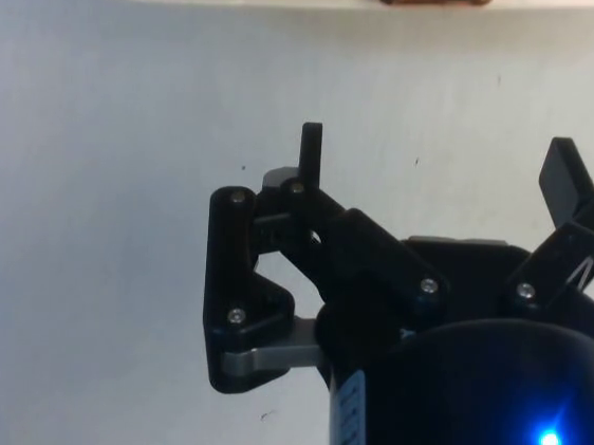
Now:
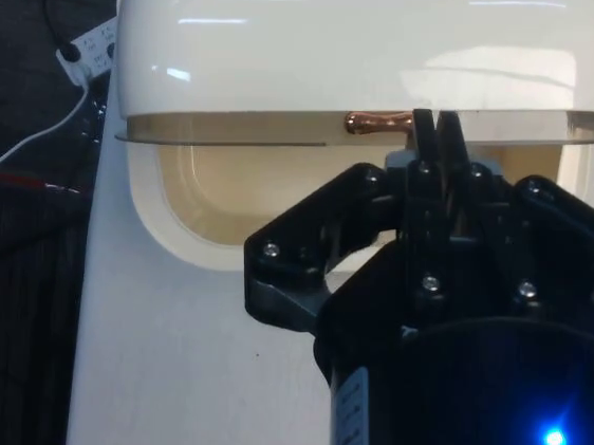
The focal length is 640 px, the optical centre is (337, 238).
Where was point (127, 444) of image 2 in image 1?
[60, 287]
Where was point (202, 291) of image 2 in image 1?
[142, 64]
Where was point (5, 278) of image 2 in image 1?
out of view
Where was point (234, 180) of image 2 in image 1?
out of view
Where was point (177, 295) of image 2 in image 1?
[102, 70]
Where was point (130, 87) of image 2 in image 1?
out of view
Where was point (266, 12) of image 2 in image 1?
out of view
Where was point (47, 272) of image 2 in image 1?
out of view
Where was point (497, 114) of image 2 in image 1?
out of view
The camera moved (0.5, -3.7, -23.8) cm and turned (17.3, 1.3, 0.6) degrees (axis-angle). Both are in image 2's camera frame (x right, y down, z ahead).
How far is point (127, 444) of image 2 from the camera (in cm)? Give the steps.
In image 1: (60, 287)
Lens distortion: small
Corrected for the turn = (60, 287) rotated by (-17.3, -1.3, -0.6) degrees = (23, 497)
Shift in x = 23 − 127 = -104 px
Pixels from centre = 23 − 337 = -314 px
Depth = (focal length × move right − pixels from centre × move ahead) / shift = (640 × 0.5 − (-314) × (-23.8)) / (-104) = (320 − 7473.2) / (-104) = -7153.2 / (-104) = 68.8 cm
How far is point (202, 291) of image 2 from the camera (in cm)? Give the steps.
In image 1: (142, 64)
Lens distortion: small
Corrected for the turn = (142, 64) rotated by (-17.3, -1.3, -0.6) degrees = (132, 263)
Shift in x = 132 − 202 = -70 px
Pixels from centre = 132 − 337 = -205 px
Depth = (focal length × move right − pixels from centre × move ahead) / shift = (640 × 0.5 − (-205) × (-23.8)) / (-70) = (320 − 4879) / (-70) = -4559 / (-70) = 65.1 cm
